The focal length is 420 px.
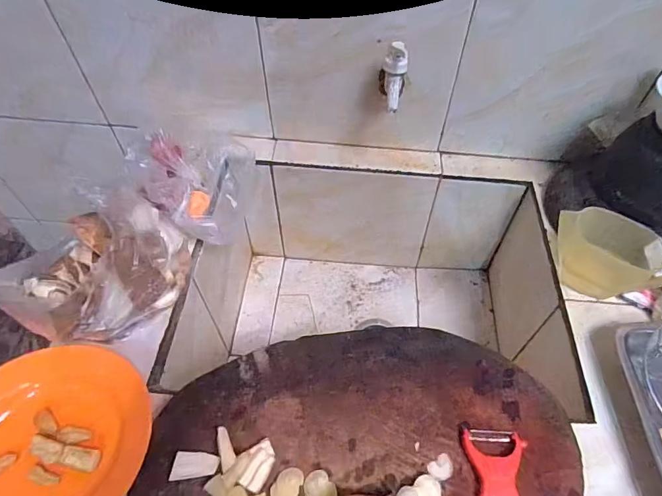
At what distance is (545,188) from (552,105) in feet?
0.441

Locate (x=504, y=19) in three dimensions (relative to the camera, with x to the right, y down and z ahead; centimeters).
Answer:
(23.8, -31.2, 56.0)

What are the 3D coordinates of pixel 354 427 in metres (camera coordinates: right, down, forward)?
(0.026, 0.194, 0.456)

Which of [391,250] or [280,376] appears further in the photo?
[391,250]

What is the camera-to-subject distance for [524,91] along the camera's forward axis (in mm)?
645

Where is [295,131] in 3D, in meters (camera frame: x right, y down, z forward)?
(-0.060, -0.206, 0.753)

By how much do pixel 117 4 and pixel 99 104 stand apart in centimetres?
18.9

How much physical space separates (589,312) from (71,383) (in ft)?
2.124

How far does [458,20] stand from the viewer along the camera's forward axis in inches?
22.58

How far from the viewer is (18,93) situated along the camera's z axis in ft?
2.570

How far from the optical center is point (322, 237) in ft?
2.890

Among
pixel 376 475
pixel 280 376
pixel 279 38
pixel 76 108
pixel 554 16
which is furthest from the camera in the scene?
pixel 76 108

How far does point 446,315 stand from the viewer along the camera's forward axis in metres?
0.862

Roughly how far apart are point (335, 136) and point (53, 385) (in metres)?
0.536

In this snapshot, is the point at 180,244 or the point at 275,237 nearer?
the point at 180,244

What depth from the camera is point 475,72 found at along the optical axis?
2.060 feet

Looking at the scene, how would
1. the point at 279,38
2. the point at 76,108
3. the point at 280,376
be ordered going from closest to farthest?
the point at 280,376
the point at 279,38
the point at 76,108

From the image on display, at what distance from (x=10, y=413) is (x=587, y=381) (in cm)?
65.3

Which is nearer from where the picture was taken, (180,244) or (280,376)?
(280,376)

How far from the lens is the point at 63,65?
0.712 metres

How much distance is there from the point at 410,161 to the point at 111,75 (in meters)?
0.514

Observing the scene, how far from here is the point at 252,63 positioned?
0.667m

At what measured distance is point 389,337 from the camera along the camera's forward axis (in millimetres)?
513
